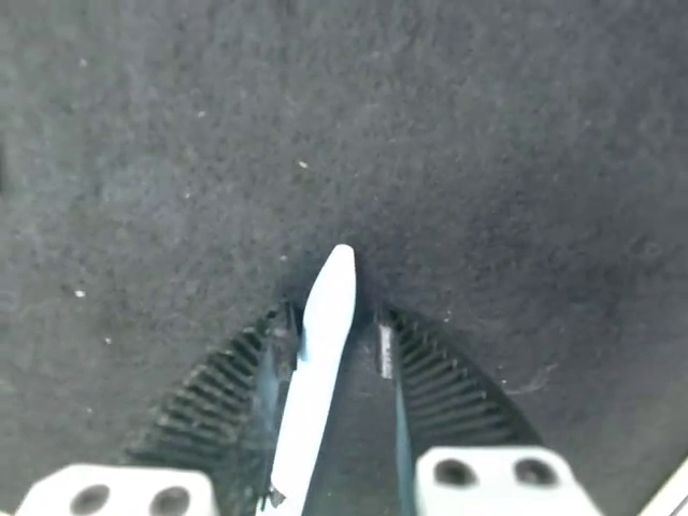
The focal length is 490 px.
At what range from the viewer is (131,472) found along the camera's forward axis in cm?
7.7

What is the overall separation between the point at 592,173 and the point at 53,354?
153mm

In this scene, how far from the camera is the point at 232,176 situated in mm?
119

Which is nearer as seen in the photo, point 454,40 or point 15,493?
point 454,40

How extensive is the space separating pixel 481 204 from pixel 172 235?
0.258ft

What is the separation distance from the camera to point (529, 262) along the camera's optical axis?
0.423ft

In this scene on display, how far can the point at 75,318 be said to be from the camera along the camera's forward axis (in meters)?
0.135

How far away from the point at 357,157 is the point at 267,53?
0.100ft

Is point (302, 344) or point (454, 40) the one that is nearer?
point (454, 40)

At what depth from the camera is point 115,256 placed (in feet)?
0.417

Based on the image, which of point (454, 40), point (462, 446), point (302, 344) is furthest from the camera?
point (302, 344)

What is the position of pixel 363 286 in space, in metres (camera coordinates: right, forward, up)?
(0.007, 0.132, -0.009)

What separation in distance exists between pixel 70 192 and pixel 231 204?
3.9cm

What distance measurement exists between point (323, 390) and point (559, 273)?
0.072 m

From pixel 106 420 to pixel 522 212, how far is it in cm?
13.6

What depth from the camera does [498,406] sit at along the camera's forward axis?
0.092 meters

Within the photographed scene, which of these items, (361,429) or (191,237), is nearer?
(191,237)

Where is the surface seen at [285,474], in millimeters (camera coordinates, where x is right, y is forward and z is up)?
(-17, 157, -71)

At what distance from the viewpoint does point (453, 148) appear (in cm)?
11.6

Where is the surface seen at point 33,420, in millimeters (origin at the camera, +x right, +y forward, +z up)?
(-94, 151, -52)

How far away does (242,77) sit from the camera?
10.9 centimetres

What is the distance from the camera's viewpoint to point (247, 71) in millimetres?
108

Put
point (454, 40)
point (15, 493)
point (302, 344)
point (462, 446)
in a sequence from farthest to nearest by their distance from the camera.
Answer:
point (15, 493) → point (302, 344) → point (454, 40) → point (462, 446)
